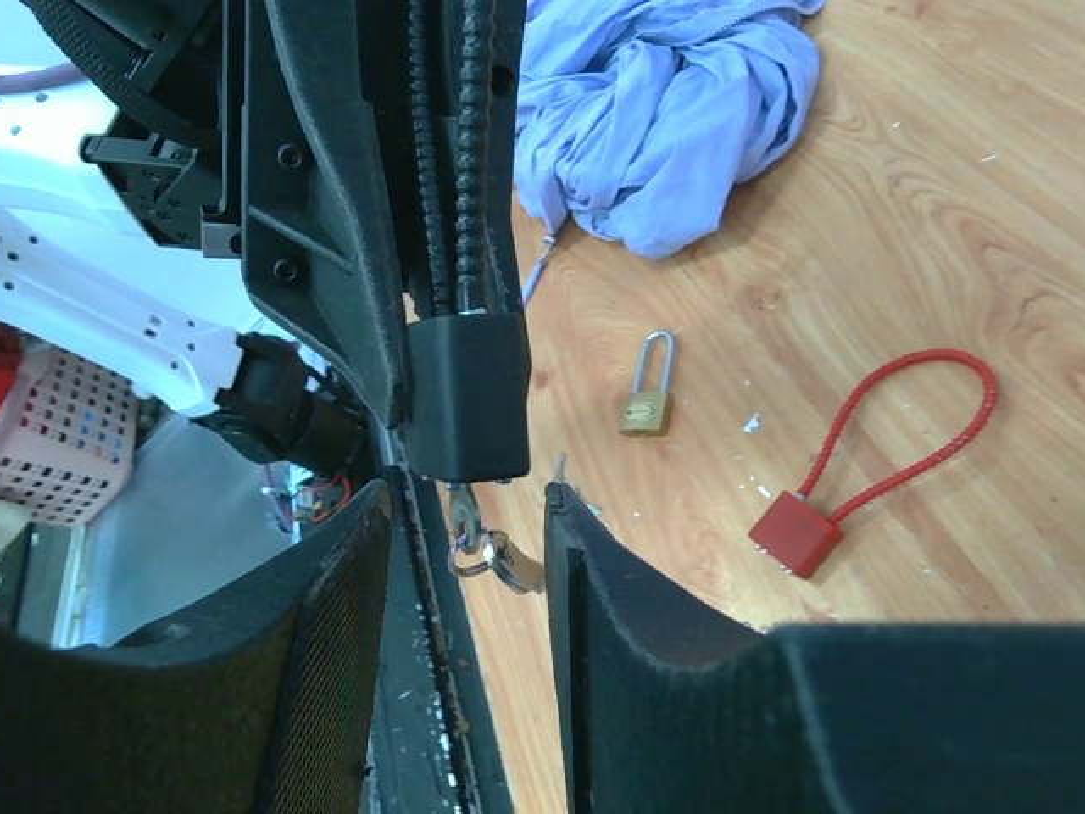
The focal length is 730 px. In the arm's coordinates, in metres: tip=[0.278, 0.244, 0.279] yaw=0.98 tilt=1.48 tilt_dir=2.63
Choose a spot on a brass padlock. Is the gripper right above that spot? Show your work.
Brass padlock: at (648, 406)
Going straight down, the gripper lands at: (471, 498)
Gap right in the image ≈ -0.072 m (measured in the arm's xy plane; from this camera angle, the point appears right of the landing spot)
Gap up in the image ≈ 0.186 m
Image right, in the arm's axes = (cos(yaw), sin(yaw)) = (cos(0.98), sin(0.98)) = (0.557, 0.830)
Image up, in the arm's axes = (-sin(yaw), cos(yaw)) = (-0.830, 0.557)
Move = gap right × image right + gap up × image up = -0.072 × (0.557, 0.830) + 0.186 × (-0.830, 0.557) = (-0.194, 0.044) m
Goal = tip + move = (0.278, 0.244) + (-0.194, 0.044) = (0.084, 0.288) m
Length of the move = √((-0.194)² + 0.044²) = 0.199 m
Lined up (within 0.02 m)? 0.199 ≥ 0.02, so no
